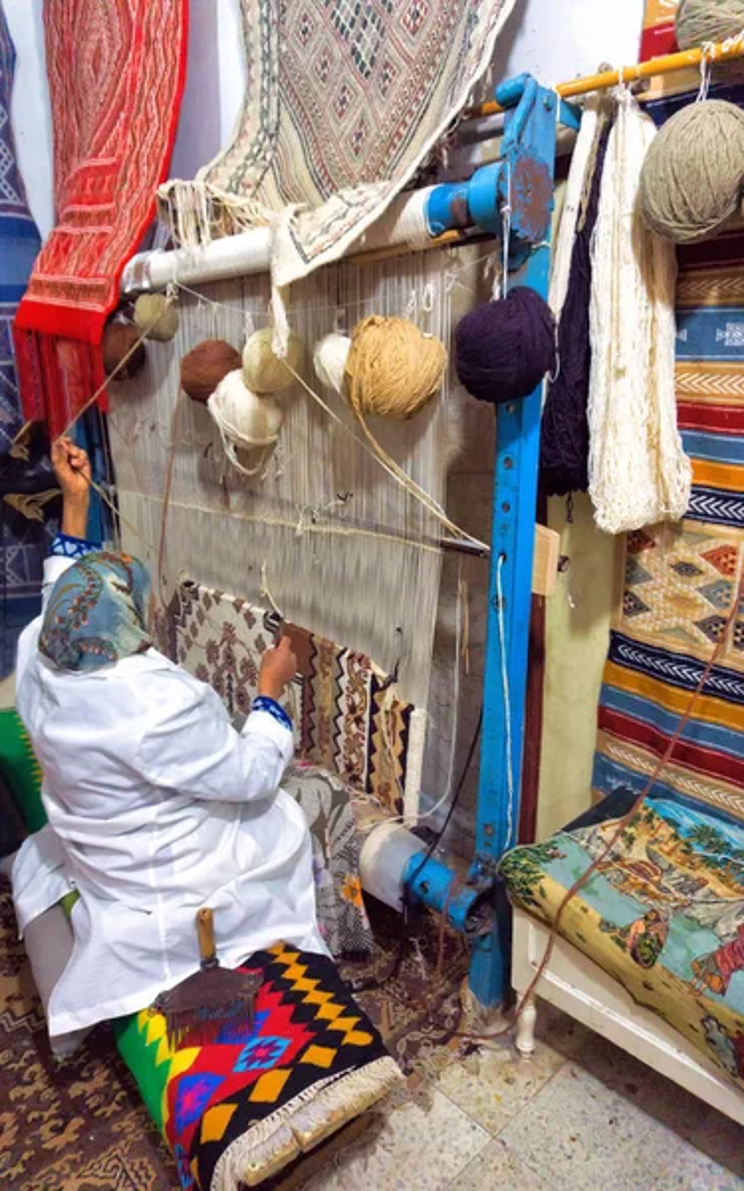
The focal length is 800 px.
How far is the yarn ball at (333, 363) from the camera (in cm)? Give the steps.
Edges: (335, 332), (326, 389)
True span ≈ 10.9 cm
Span in the image = √((335 − 326)² + (389 − 332)²) = 58 px
Depth = focal length × true span / span in the image = 800 × 10.9 / 58 = 150.3 cm
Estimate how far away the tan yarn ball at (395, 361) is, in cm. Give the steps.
Edges: (396, 316), (396, 420)
True span ≈ 17.6 cm
Span in the image = 420 − 316 = 104 px
Depth = focal length × true span / span in the image = 800 × 17.6 / 104 = 135.4 cm
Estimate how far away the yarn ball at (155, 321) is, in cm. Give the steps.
Edges: (155, 293), (156, 341)
True span ≈ 12.7 cm
Span in the image = √((156 − 155)² + (341 − 293)²) = 48 px
Depth = focal length × true span / span in the image = 800 × 12.7 / 48 = 211.7 cm
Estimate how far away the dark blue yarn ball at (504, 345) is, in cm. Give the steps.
Edges: (510, 288), (510, 403)
True span ≈ 17.8 cm
Span in the image = 403 − 288 = 115 px
Depth = focal length × true span / span in the image = 800 × 17.8 / 115 = 123.8 cm
